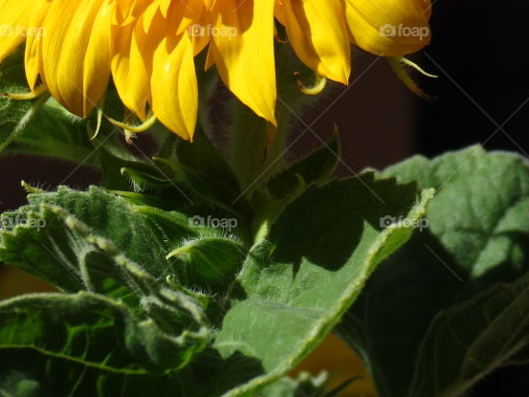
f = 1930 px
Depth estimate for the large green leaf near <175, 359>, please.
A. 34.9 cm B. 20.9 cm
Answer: A.
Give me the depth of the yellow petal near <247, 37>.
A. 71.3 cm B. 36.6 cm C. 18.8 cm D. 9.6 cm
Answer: B.
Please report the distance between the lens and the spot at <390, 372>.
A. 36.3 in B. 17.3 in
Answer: B.
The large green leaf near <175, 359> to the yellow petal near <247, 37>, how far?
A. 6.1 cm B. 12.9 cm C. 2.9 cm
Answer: A.
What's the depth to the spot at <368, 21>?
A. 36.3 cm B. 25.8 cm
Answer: A.
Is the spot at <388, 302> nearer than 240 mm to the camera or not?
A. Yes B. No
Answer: B.
